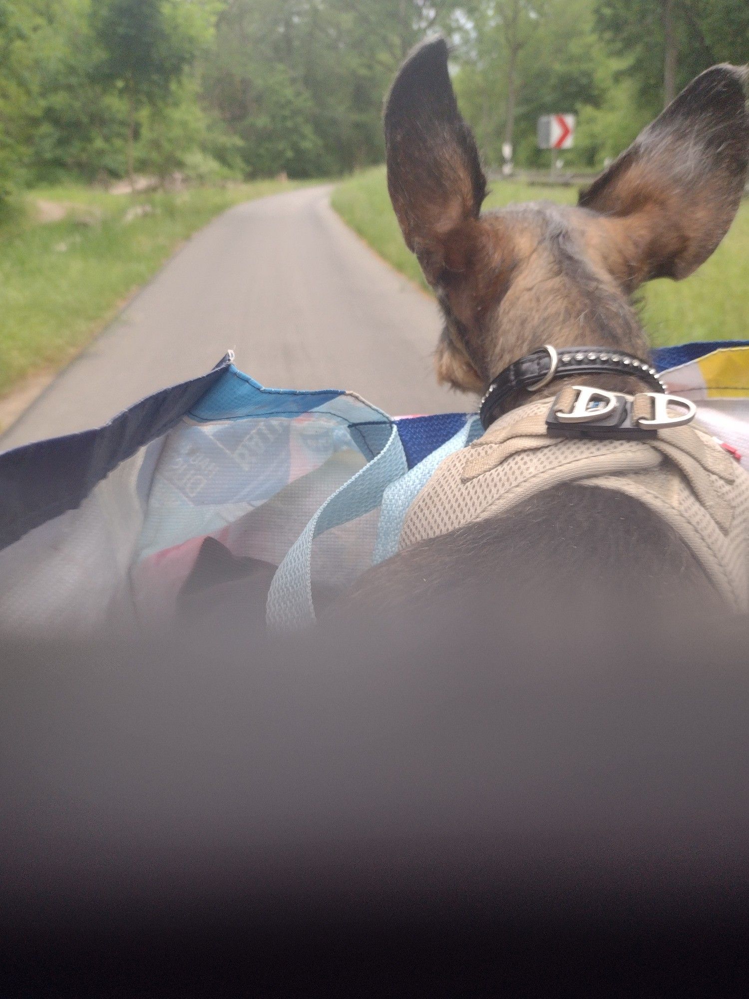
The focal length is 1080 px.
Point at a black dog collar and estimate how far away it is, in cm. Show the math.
Location: (560, 367)
Opposite edges: (486, 389), (646, 361)
Size in the image = sqrt((646 - 486)^2 + (389 - 361)^2) = 162 px
Actual size ≈ 8.4 cm
Distance = focal length * actual size / size in the image = 1080 * 8.4 / 162 = 56.0 cm
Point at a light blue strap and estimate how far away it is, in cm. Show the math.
Location: (329, 515)
Opposite edges: (267, 625), (397, 433)
Size in the image = sqrt((397 - 267)^2 + (625 - 433)^2) = 232 px
Actual size ≈ 11.1 cm
Distance = focal length * actual size / size in the image = 1080 * 11.1 / 232 = 51.7 cm
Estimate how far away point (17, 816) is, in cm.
30.9
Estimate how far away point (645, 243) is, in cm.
67.0
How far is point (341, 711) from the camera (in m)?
0.32
